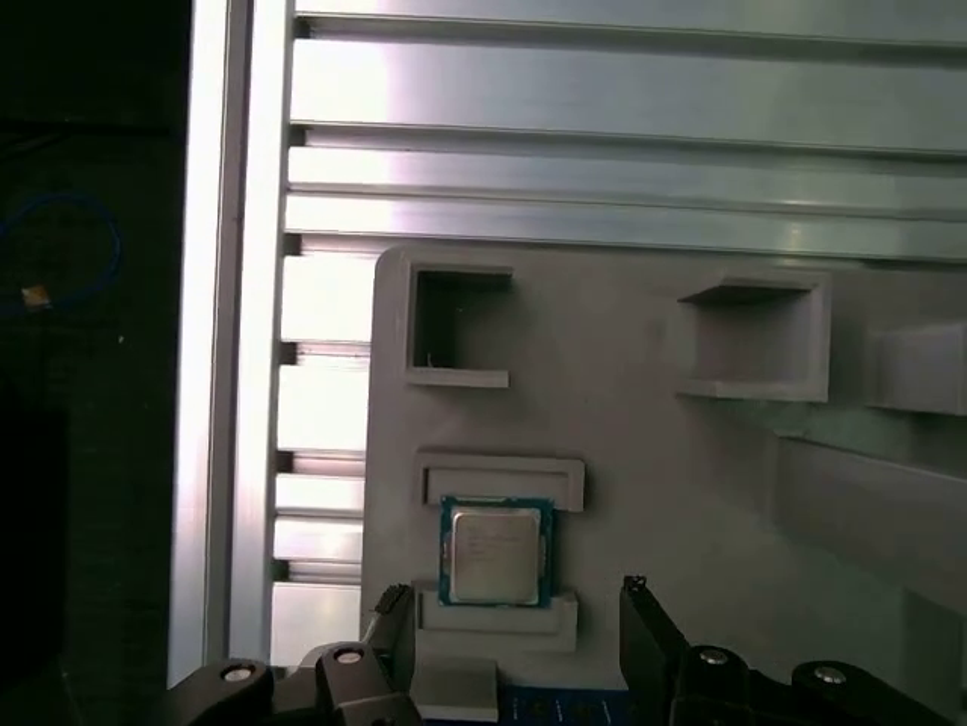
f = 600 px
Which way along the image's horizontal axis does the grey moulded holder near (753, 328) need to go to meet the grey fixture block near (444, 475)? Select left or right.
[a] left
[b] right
[a]
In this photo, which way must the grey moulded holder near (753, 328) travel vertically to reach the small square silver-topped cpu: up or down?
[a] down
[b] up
[a]
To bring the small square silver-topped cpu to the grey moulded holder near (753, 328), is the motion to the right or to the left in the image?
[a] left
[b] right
[b]
